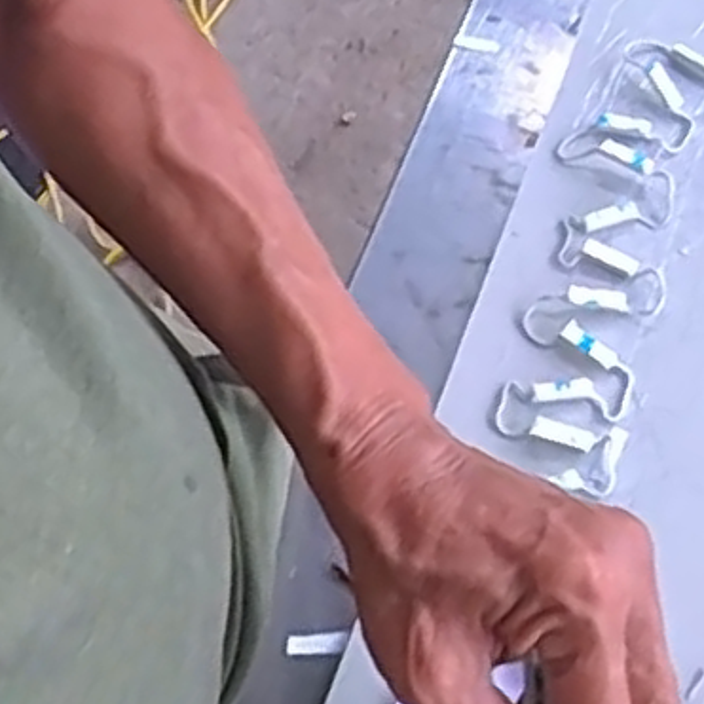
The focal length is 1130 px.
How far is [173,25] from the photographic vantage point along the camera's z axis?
15.25 inches

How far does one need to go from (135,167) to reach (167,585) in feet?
0.46

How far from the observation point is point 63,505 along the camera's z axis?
0.945ft

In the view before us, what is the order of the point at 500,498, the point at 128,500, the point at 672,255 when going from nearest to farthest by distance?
1. the point at 128,500
2. the point at 500,498
3. the point at 672,255

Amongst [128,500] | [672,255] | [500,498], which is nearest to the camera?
[128,500]

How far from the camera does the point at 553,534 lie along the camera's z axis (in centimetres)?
32.8

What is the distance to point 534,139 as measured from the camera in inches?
21.96

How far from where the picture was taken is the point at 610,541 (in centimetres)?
32.8

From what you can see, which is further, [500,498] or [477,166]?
[477,166]

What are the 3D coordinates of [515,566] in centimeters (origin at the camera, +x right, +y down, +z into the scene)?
(4.6, 5.9, 32.4)

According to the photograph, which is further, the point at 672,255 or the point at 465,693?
the point at 672,255

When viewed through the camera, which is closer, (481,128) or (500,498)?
(500,498)

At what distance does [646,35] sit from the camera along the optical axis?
1.839 ft

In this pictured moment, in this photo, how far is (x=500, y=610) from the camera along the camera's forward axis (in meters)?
0.32

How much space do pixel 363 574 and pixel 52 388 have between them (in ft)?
0.35

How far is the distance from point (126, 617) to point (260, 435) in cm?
19.4

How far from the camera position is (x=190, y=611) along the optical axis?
0.33 metres

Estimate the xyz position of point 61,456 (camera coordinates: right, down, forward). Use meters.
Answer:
(-0.071, 0.025, 0.292)

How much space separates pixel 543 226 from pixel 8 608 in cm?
33.5

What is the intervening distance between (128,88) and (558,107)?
0.26m

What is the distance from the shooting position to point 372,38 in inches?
59.08

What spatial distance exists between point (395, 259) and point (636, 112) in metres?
0.14

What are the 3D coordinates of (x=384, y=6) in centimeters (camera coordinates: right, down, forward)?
(4.4, -47.9, 152.7)
